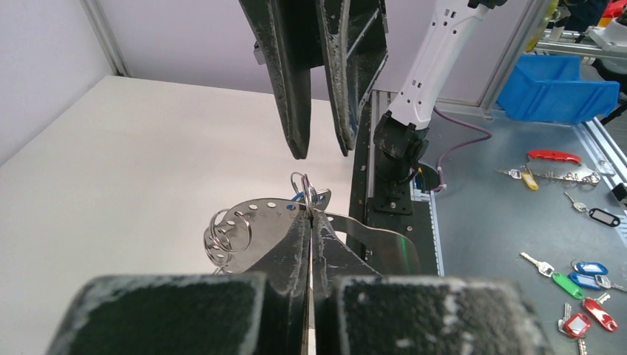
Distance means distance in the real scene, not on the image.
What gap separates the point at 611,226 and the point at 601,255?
84 millimetres

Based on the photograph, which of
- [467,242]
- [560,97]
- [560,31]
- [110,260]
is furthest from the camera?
[560,31]

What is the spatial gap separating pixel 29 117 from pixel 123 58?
30.5cm

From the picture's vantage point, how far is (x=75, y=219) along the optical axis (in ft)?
1.83

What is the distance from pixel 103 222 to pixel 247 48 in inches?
20.88

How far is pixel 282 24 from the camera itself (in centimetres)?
13.0

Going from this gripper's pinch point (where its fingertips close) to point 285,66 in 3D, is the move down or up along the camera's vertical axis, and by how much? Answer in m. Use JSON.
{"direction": "up", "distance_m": 0.063}

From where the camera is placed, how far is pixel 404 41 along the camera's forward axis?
2.476ft

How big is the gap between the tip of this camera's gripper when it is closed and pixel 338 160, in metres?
0.54

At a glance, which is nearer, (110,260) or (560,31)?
(110,260)

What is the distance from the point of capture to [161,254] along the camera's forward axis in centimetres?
51.9

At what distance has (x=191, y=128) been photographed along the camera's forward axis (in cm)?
73.5

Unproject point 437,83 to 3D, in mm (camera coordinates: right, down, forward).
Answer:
(187, -145, 483)

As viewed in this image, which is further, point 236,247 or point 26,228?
point 26,228

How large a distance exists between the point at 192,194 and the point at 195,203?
2.6 cm

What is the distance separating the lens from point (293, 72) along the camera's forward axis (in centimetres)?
13.6

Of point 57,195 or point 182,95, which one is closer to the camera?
point 57,195

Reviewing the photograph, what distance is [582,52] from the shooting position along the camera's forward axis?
101.2 cm

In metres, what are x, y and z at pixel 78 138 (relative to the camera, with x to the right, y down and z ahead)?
(-0.523, -0.089, 0.696)

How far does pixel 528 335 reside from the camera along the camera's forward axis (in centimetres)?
3.0

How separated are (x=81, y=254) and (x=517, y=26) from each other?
971mm

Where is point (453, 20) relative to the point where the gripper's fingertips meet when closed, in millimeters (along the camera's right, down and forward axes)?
(193, -236, 286)

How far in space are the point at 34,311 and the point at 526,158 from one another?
946mm

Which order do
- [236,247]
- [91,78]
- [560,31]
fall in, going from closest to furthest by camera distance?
[236,247]
[91,78]
[560,31]

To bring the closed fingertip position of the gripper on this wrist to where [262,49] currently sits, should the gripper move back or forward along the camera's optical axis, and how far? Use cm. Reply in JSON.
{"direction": "back", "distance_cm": 1.9}

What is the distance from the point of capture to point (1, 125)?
2.075 feet

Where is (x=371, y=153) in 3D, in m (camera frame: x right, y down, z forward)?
(0.124, -0.056, 0.703)
